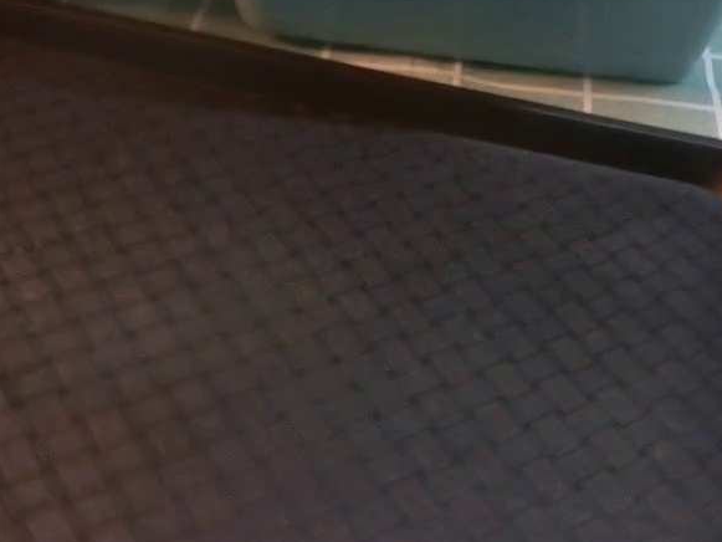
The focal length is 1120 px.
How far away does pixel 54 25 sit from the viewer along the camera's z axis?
15.64 inches

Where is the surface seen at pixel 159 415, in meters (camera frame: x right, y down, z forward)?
(-0.047, 0.035, 0.277)

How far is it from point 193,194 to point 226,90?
0.184 feet

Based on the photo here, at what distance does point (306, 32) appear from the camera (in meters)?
0.413

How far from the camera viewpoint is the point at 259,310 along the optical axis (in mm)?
307

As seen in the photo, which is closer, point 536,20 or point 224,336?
point 224,336

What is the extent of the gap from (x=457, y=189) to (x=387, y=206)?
2.4cm

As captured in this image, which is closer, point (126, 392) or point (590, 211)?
point (126, 392)

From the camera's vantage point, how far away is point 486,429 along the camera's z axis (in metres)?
0.277

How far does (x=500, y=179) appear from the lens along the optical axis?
357mm

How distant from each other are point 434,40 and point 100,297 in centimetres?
16.4

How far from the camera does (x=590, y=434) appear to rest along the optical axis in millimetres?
277

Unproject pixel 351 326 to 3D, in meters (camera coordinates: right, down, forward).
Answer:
(-0.003, 0.015, 0.303)

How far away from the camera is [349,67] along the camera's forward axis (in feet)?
1.253

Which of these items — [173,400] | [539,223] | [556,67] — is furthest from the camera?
[556,67]

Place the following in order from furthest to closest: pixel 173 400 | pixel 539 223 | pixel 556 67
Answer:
pixel 556 67, pixel 539 223, pixel 173 400

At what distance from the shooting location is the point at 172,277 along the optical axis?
31.5 centimetres

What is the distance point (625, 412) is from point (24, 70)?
0.745 ft

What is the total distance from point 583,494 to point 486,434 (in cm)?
2.9

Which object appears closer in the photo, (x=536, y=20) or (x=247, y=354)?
(x=247, y=354)

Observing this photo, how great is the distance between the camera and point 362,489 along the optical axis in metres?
0.262

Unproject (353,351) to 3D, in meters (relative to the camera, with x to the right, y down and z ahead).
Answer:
(-0.002, 0.021, 0.297)

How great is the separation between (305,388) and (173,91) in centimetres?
13.9
